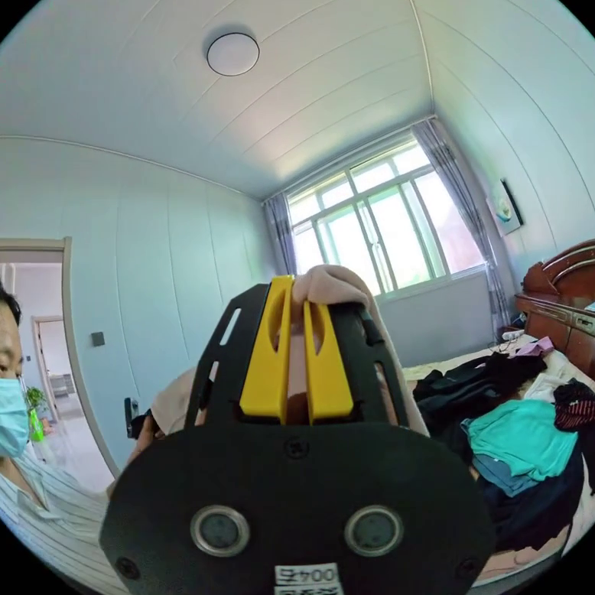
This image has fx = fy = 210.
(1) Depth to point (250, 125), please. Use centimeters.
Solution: Approximately 203.2cm.
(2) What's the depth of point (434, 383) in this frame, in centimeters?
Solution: Approximately 129.9cm.
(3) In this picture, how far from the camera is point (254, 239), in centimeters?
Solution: Approximately 341.7cm.
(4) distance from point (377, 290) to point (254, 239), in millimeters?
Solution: Approximately 2109mm.
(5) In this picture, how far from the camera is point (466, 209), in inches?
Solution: Approximately 80.8in.
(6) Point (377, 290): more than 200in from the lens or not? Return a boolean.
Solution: False
